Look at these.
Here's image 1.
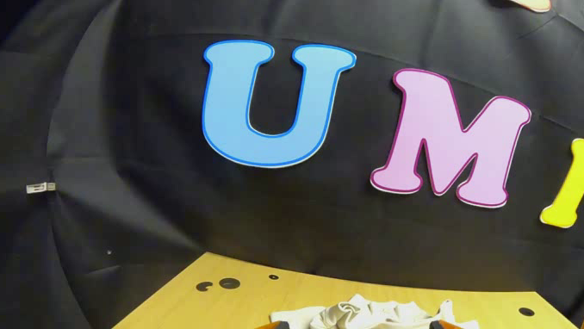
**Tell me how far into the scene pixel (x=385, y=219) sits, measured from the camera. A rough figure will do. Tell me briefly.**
Pixel (x=385, y=219) is at a depth of 59 cm.

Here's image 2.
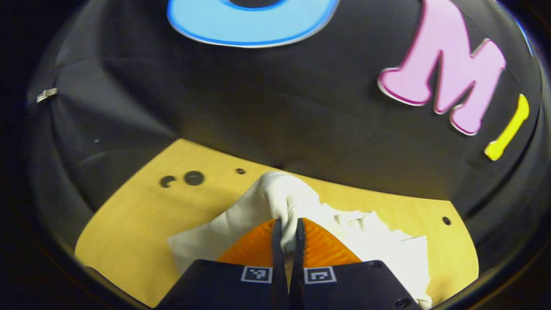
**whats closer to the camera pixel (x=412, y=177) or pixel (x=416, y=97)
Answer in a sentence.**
Weighing pixel (x=412, y=177) against pixel (x=416, y=97) for camera distance, the nearer is pixel (x=416, y=97).

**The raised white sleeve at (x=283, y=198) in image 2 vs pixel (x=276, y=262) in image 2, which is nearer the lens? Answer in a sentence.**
The raised white sleeve at (x=283, y=198) in image 2 and pixel (x=276, y=262) in image 2 differ in depth, and the closer of them is pixel (x=276, y=262) in image 2.

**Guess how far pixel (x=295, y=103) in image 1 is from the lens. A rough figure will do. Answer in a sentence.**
Pixel (x=295, y=103) in image 1 appears at a camera distance of 57 cm.

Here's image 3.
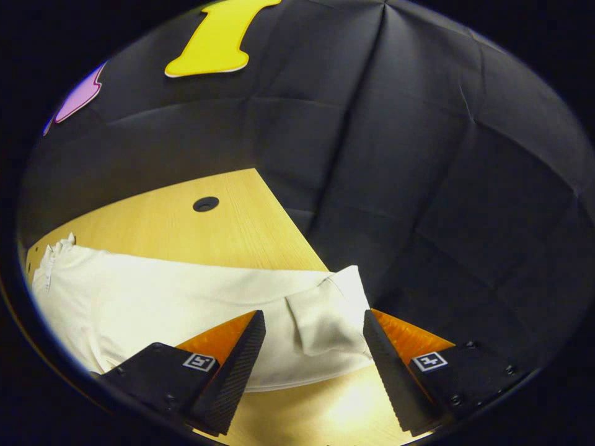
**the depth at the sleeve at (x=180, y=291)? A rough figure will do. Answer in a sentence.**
The sleeve at (x=180, y=291) lies at roughly 20 cm from the camera.

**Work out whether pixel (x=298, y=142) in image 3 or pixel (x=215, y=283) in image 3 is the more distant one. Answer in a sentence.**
Of pixel (x=298, y=142) in image 3 and pixel (x=215, y=283) in image 3, the one with the larger depth is pixel (x=298, y=142) in image 3.

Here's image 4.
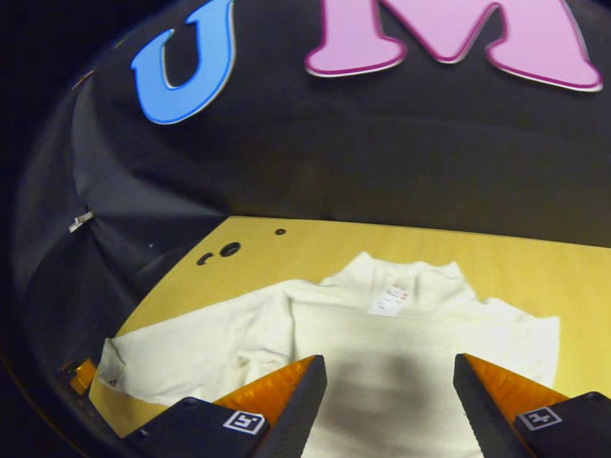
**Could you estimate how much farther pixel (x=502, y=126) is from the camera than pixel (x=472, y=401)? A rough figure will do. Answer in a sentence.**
The depth gap between pixel (x=472, y=401) and the farther pixel (x=502, y=126) is 14 cm.

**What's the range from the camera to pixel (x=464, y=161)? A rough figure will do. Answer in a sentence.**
From the viewpoint of this photo, pixel (x=464, y=161) is 28 cm away.

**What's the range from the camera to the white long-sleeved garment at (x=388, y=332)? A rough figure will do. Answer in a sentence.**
The camera sees the white long-sleeved garment at (x=388, y=332) at a depth of 26 cm.

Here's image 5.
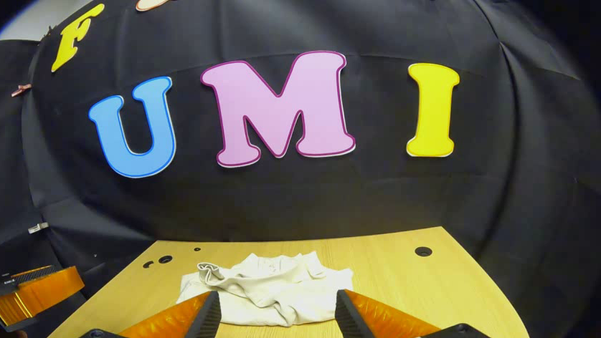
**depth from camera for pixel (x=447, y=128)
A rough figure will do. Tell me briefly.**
Looking through the camera, pixel (x=447, y=128) is about 57 cm away.

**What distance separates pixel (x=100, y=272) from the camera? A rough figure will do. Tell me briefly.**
Pixel (x=100, y=272) sits 55 cm from the camera.

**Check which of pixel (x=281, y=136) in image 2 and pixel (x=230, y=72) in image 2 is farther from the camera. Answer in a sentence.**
Measured from the camera, the farther of pixel (x=281, y=136) in image 2 and pixel (x=230, y=72) in image 2 is pixel (x=281, y=136) in image 2.

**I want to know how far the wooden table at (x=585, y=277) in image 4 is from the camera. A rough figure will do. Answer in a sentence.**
The range from the camera to the wooden table at (x=585, y=277) in image 4 is 20 cm.

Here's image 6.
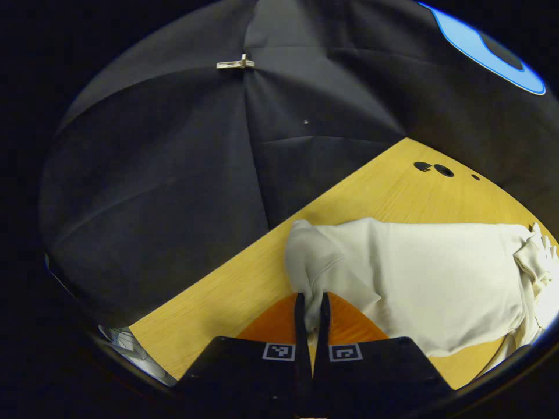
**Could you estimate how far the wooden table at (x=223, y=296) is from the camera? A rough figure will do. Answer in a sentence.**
Seen from the camera, the wooden table at (x=223, y=296) lies at a depth of 16 cm.

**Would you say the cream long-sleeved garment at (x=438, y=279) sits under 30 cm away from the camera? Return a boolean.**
True

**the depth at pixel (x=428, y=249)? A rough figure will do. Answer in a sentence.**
In this image, the depth of pixel (x=428, y=249) is roughly 16 cm.

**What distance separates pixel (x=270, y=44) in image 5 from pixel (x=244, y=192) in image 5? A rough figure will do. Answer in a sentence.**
The distance separating pixel (x=270, y=44) in image 5 and pixel (x=244, y=192) in image 5 is roughly 46 cm.

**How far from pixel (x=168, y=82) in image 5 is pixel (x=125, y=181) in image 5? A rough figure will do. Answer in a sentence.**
Measured in 3D, the distance from pixel (x=125, y=181) in image 5 to pixel (x=168, y=82) in image 5 is 38 cm.

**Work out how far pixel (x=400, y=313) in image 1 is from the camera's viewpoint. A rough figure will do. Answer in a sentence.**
The z-distance from the camera to pixel (x=400, y=313) in image 1 is 52 cm.

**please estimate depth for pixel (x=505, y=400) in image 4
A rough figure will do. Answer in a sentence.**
The distance from the camera to pixel (x=505, y=400) in image 4 is 6 cm.

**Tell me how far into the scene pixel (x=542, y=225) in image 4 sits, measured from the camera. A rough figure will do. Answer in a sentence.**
The z-distance from the camera to pixel (x=542, y=225) in image 4 is 28 cm.

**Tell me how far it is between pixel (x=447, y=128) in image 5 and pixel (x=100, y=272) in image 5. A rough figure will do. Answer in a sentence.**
Pixel (x=447, y=128) in image 5 and pixel (x=100, y=272) in image 5 are 133 cm apart.

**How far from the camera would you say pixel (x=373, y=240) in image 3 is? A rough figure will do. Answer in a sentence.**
Pixel (x=373, y=240) in image 3 has a depth from the camera of 50 cm.

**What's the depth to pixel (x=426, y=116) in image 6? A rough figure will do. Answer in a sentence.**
From where the picture was taken, pixel (x=426, y=116) in image 6 is about 30 cm away.

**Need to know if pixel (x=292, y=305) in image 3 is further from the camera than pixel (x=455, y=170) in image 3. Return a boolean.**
False

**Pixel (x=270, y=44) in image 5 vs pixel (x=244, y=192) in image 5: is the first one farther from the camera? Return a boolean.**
False

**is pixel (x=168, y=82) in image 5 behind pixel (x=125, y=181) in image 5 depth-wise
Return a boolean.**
False

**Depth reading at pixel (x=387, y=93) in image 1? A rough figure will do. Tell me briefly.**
Pixel (x=387, y=93) in image 1 is at a depth of 53 cm.

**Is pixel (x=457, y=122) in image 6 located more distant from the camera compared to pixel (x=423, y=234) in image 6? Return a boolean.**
True

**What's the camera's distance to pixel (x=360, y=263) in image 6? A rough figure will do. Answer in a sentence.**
The distance from the camera to pixel (x=360, y=263) in image 6 is 16 cm.

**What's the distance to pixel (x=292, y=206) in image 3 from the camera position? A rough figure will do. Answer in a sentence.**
Measured from the camera, pixel (x=292, y=206) in image 3 is 54 cm away.

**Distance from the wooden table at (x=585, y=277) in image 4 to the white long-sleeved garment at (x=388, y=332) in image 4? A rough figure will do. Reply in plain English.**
Straight-line distance, the white long-sleeved garment at (x=388, y=332) in image 4 to the wooden table at (x=585, y=277) in image 4: 35 cm.

